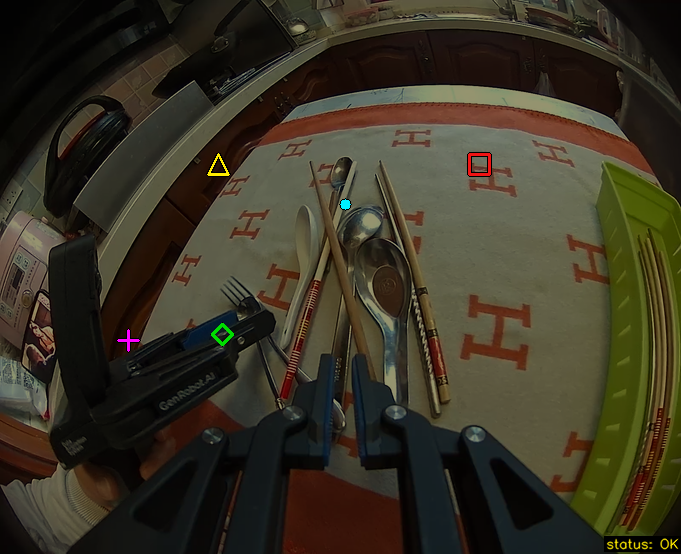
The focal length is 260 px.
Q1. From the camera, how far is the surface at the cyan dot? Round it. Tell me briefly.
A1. About 24 centimetres from the camera.

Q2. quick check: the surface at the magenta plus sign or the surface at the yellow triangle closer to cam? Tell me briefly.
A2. I'd say the surface at the magenta plus sign.

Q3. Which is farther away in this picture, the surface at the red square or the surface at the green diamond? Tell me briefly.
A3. The more distant is the surface at the red square.

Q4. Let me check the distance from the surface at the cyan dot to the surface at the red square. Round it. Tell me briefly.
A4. Just about 14 centimetres.

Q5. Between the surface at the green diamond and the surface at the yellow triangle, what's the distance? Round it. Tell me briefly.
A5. About 43 centimetres apart.

